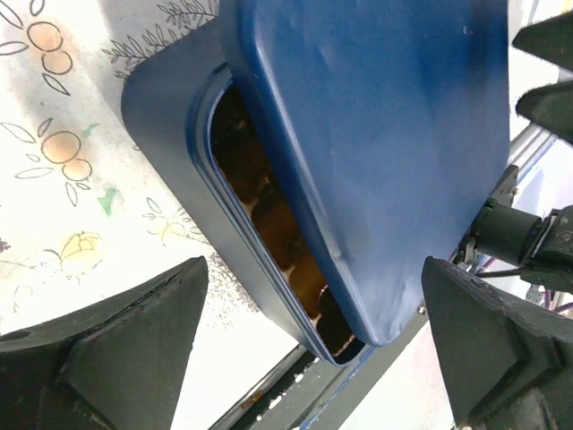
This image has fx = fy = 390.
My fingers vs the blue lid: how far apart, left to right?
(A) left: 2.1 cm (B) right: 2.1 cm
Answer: (B)
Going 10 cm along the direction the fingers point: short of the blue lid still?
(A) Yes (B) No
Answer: (B)
